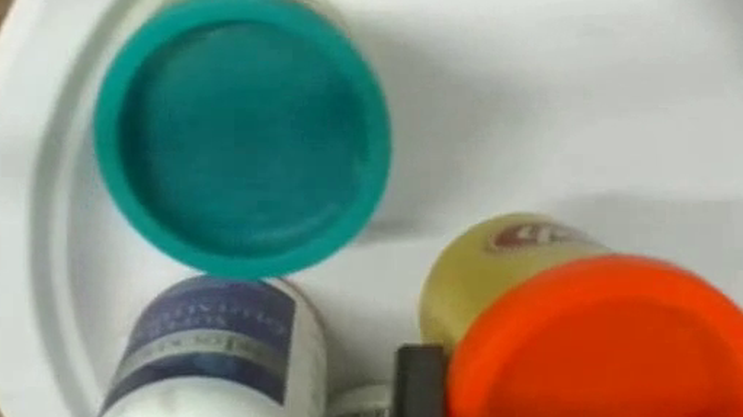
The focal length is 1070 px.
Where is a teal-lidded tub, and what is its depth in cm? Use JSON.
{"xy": [245, 131], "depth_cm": 18.5}
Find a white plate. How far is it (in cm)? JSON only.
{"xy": [615, 70], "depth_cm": 23.1}
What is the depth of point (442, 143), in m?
0.239
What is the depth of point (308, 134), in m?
0.185
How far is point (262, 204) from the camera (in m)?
0.191
